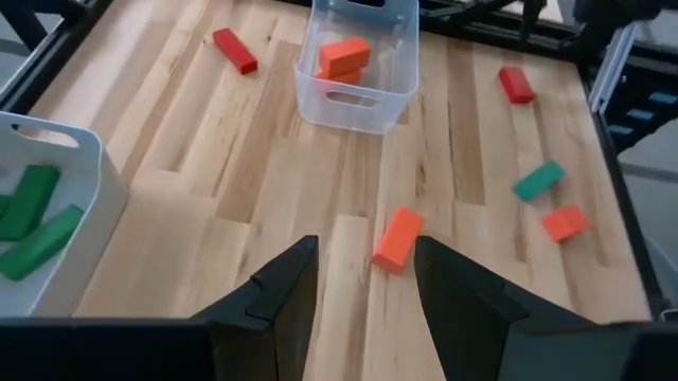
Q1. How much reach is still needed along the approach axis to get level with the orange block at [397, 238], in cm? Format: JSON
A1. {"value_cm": 21.1}

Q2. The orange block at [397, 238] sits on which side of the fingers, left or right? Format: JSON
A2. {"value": "right"}

